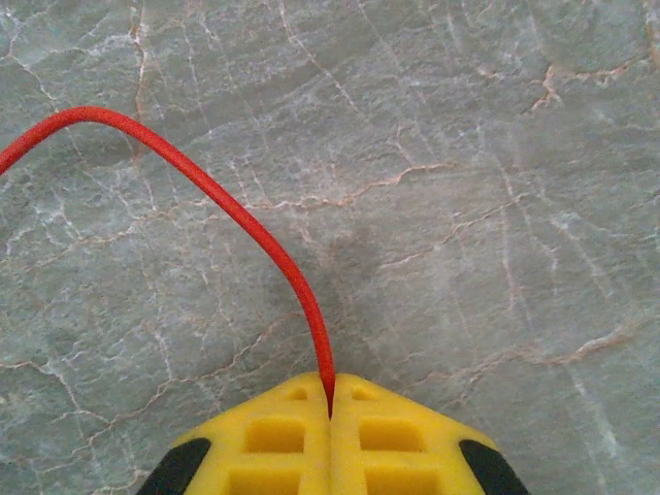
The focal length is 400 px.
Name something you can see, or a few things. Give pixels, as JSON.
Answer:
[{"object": "thin red cable", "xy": [237, 211]}]

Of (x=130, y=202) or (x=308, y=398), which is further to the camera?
(x=130, y=202)

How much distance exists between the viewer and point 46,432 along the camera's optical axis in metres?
0.09

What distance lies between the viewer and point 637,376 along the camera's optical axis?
9.9 cm

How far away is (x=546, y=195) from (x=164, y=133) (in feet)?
0.33

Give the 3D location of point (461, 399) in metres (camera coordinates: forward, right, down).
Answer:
(0.098, 0.031, 0.038)

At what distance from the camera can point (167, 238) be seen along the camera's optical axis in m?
0.10

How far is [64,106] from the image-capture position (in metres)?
0.10

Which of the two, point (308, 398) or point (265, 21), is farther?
point (265, 21)

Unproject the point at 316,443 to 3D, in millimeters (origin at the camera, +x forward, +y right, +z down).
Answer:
(63, -3, 31)

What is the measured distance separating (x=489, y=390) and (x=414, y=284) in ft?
0.10

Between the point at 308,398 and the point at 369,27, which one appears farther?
the point at 369,27

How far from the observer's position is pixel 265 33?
105mm

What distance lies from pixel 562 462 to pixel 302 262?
8.0 centimetres

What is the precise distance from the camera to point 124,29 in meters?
0.10

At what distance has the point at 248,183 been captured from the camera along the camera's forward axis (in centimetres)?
10.1

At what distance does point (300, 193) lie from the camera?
0.10 meters

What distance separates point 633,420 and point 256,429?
0.09 meters
